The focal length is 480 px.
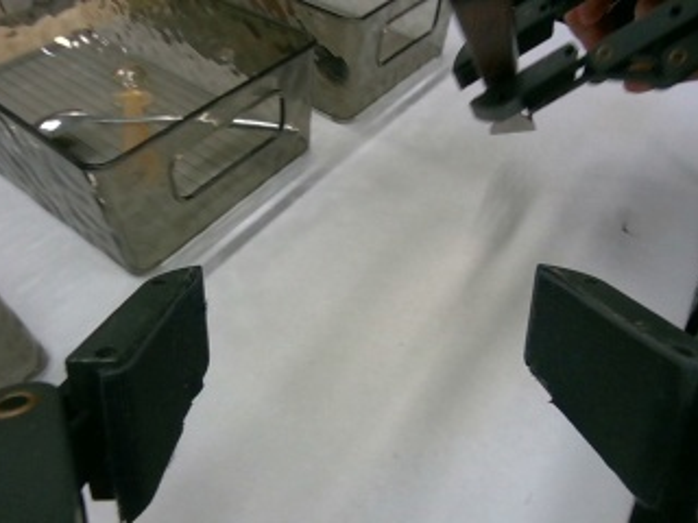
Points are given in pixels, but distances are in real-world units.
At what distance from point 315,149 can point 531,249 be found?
0.155 m

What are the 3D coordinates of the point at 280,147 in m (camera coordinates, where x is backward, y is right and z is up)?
(-0.293, -0.043, 0.071)

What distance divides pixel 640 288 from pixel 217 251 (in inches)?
9.39

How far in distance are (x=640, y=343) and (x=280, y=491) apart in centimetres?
15.9

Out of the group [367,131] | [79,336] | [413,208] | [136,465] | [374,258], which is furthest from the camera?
[367,131]

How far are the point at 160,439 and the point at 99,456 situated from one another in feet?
0.034

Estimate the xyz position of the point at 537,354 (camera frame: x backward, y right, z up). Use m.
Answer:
(-0.099, 0.039, -0.019)

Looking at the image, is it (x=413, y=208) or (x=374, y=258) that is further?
(x=413, y=208)

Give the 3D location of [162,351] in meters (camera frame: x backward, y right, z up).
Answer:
(-0.076, -0.030, -0.015)

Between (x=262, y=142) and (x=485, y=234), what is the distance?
0.143m

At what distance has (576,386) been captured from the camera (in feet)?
0.289

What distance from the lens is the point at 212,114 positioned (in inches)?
8.89

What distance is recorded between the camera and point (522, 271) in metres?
0.272

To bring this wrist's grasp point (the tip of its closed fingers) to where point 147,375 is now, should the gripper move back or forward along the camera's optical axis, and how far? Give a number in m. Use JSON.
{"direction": "back", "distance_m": 0.044}

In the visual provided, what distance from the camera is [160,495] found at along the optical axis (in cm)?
18.5

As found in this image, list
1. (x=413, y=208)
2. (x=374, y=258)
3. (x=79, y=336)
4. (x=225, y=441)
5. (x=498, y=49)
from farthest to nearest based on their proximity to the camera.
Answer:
(x=413, y=208) → (x=374, y=258) → (x=79, y=336) → (x=225, y=441) → (x=498, y=49)

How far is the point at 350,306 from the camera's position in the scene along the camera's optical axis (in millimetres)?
248

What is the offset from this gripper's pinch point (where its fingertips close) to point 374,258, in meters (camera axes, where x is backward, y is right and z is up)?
(-0.156, 0.009, 0.009)

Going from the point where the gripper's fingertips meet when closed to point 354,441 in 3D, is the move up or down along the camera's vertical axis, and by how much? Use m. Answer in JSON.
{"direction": "down", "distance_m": 0.070}

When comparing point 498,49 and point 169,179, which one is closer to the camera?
point 498,49

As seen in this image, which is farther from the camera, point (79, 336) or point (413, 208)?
point (413, 208)

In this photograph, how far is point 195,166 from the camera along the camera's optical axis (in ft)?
0.948

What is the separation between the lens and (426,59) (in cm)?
40.1

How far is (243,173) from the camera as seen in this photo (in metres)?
0.275

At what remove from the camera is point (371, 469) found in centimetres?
19.7

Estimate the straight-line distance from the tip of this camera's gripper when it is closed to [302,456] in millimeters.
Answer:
116

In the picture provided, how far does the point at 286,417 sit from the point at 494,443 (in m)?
0.092
